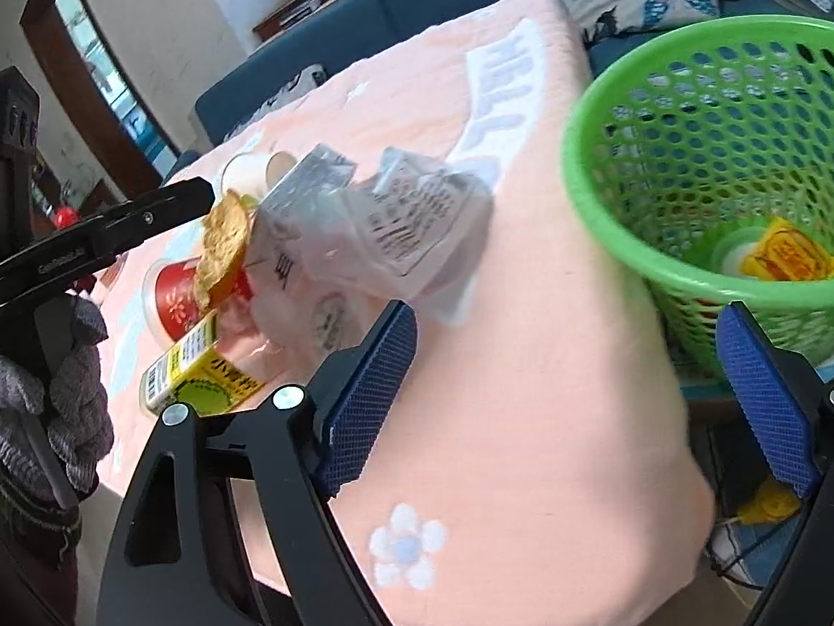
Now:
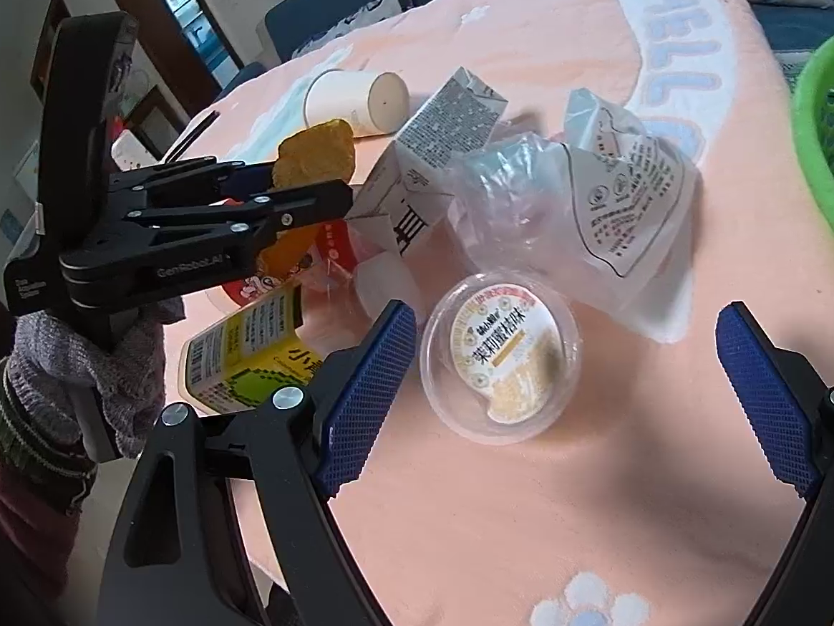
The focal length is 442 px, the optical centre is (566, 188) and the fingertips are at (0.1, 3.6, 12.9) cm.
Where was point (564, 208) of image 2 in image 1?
[351, 231]
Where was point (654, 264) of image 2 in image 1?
[435, 266]
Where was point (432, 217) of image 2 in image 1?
[296, 256]
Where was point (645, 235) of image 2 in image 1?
[426, 246]
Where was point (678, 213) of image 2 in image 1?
[458, 228]
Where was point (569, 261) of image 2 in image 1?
[364, 269]
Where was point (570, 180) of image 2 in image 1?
[349, 212]
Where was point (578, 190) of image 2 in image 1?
[357, 219]
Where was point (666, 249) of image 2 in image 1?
[447, 255]
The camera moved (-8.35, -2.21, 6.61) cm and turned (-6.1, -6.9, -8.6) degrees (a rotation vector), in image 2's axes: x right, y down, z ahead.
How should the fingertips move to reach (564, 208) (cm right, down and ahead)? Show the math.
Same point in image 1: (351, 231)
Lens distortion: too large to triangulate
Depth: about 14.8 cm
Right of the camera = (x - centre x) * depth / focal length = (564 - 566) * 14.8 / 442 = -0.1 cm
Down from the camera = (y - centre y) * depth / focal length = (208 - 188) * 14.8 / 442 = 0.7 cm
From the fingertips = (right, down, depth) - fingertips = (-0.1, 0.7, 14.8) - (0.1, 3.6, 12.9) = (-0.2, -2.9, 1.9) cm
Between the fingers? no
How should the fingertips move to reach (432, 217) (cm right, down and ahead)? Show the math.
Same point in image 1: (296, 256)
Lens distortion: too large to triangulate
Depth: about 20.1 cm
Right of the camera: about -6.3 cm
Down from the camera: about 1.4 cm
From the fingertips = (right, down, depth) - fingertips = (-6.3, 1.4, 20.1) - (0.1, 3.6, 12.9) = (-6.4, -2.2, 7.2) cm
Between the fingers? no
